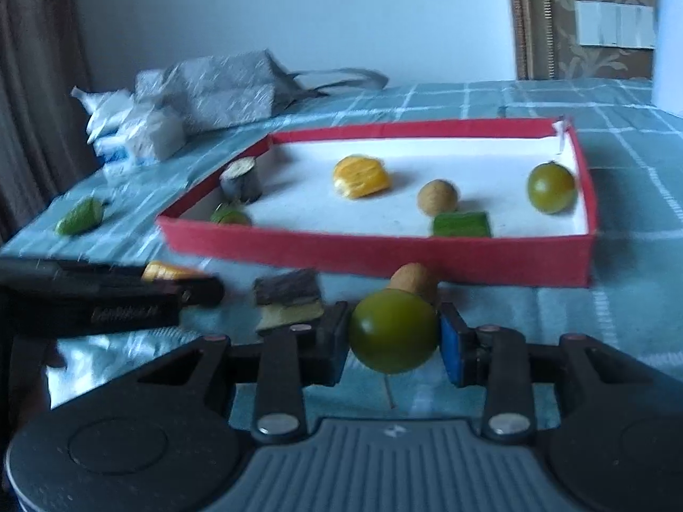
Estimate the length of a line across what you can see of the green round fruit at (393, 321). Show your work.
Physical span: about 2.8 cm
Edges: (393, 289), (393, 374)
Apparent span = 374 - 289 = 85 px
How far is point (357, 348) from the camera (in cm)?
12.2
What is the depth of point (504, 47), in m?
0.729
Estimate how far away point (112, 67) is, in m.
0.917
